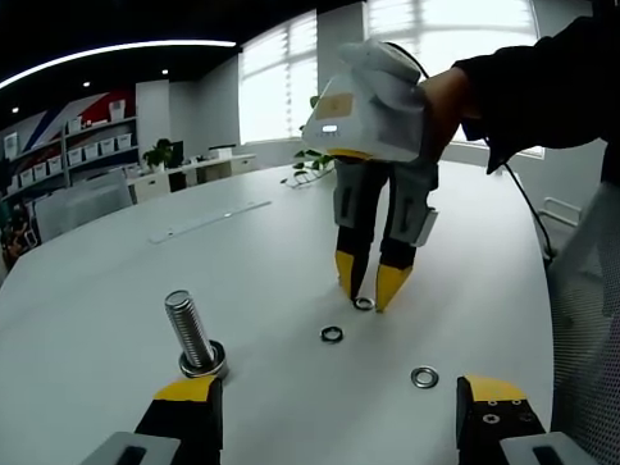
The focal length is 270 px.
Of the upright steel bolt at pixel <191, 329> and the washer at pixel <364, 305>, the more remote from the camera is the washer.
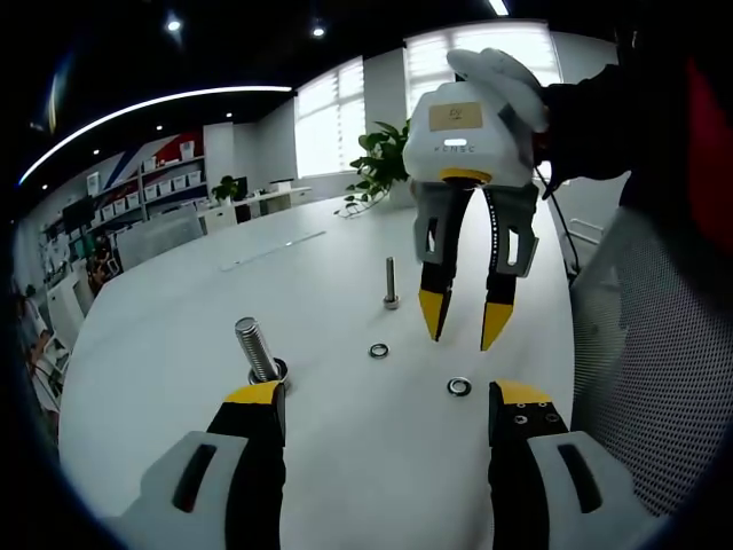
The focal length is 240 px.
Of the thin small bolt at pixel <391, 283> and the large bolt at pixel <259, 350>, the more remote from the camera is the thin small bolt.
